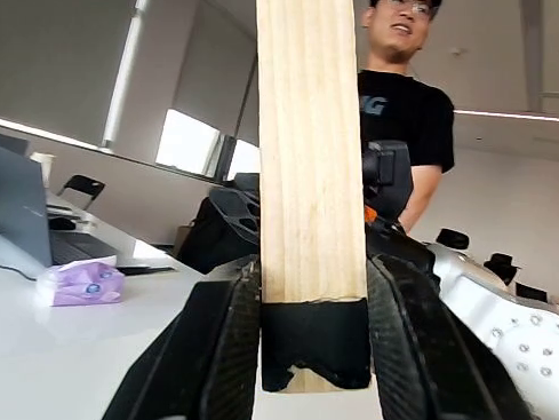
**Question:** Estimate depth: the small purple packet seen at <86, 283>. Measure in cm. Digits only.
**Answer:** 66.3

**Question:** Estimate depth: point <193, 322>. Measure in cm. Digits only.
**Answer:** 6.4

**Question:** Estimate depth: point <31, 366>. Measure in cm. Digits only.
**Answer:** 45.2

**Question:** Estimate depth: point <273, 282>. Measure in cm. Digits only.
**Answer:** 9.3

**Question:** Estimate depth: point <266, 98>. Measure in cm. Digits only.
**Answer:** 10.5

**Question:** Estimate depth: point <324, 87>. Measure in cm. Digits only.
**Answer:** 10.5

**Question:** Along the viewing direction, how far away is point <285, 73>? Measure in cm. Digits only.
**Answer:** 10.7

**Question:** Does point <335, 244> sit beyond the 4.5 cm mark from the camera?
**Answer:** Yes.

